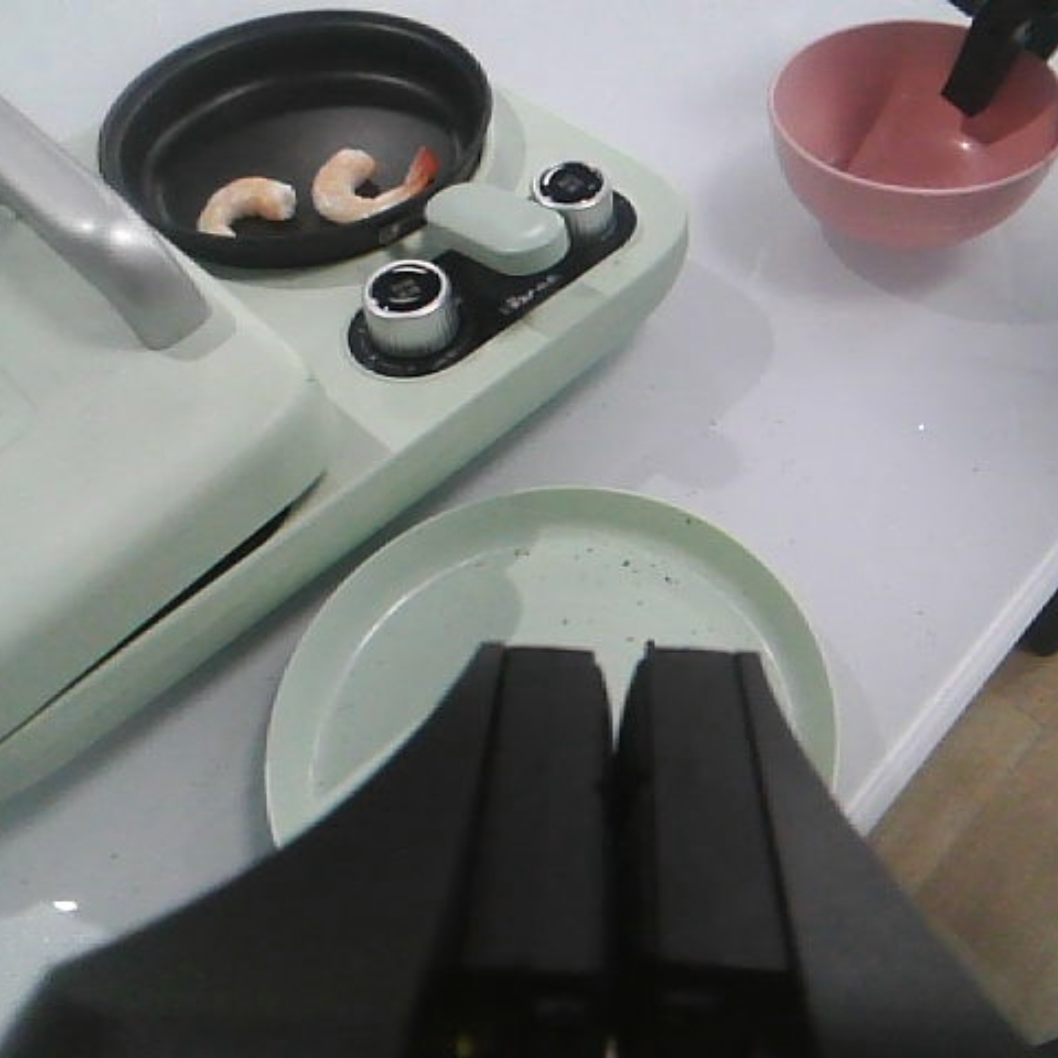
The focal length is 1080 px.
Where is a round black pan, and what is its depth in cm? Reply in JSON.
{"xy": [263, 98], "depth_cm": 51.3}
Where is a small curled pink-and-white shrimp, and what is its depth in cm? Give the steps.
Location: (254, 197)
Edges: (200, 220), (292, 189)
Apparent size = sqrt((292 - 200)^2 + (220 - 189)^2) = 97 px
Real size ≈ 4.0 cm
Depth = focal length * real size / apparent size = 1080 * 4.0 / 97 = 44.5 cm
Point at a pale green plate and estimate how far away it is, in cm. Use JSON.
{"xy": [598, 571], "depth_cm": 40.6}
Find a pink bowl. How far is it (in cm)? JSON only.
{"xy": [880, 155], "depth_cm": 54.4}
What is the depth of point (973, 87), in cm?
50.0
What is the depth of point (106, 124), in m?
0.462
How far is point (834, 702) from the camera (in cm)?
35.3
